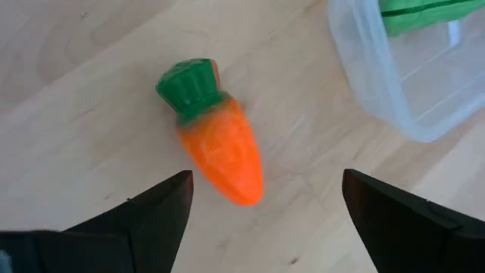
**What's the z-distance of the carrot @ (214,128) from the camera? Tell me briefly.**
Looks like 0.129 meters.

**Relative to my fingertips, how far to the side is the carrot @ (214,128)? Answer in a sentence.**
I'd say 0.026 meters left.

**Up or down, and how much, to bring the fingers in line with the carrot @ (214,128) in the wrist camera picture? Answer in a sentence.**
Jog 0.015 meters up.

